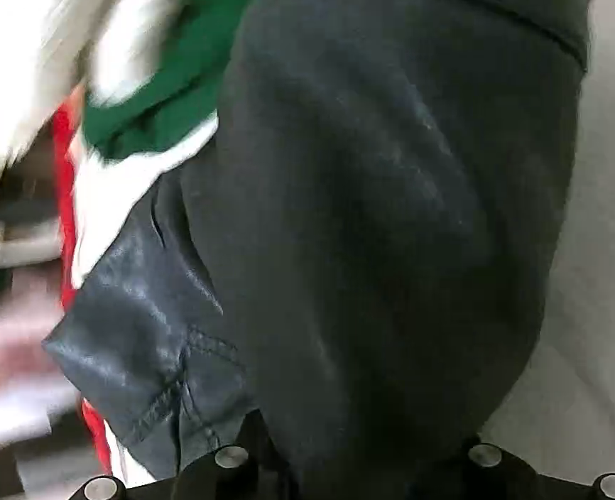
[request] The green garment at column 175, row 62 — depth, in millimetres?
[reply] 199
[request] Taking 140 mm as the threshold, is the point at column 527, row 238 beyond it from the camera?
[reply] no
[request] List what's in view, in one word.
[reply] Clothes
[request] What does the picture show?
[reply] A close-up of a black, leather-like garment with green, white and red fabric beside it, seen above the dark gripper at the bottom edge.
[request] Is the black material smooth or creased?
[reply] It is creased, with visible folds and seams.
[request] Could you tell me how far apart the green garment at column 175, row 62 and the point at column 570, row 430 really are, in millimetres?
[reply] 234
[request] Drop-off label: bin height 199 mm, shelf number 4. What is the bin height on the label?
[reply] The bin height is 199 mm.
